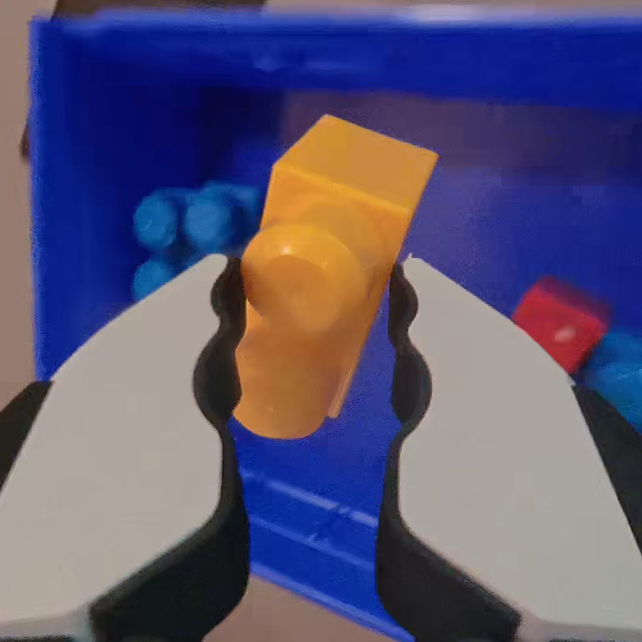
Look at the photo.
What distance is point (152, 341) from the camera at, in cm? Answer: 10.1 cm
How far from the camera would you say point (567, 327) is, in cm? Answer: 24.5 cm
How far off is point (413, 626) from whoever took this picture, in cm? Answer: 7.5 cm
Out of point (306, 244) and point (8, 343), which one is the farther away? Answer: Point (8, 343)
